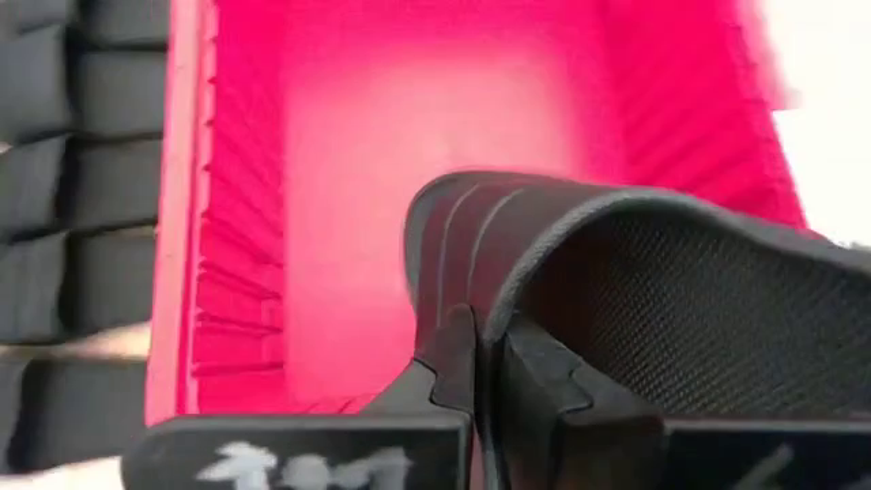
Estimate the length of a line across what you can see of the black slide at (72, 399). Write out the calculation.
Actual size ≈ 8.6 cm
Edge pixels: (72, 360), (72, 462)
Size in the image = 462 − 360 = 102 px
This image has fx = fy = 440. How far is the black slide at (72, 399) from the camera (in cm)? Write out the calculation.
Depth = focal length × actual size / size in the image = 440 × 8.6 / 102 = 37.1 cm
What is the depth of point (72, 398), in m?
0.39
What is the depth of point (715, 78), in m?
0.36
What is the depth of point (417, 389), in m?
0.06
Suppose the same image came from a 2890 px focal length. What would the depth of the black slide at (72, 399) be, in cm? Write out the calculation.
Depth = focal length × actual size / size in the image = 2890 × 8.6 / 102 = 243.7 cm
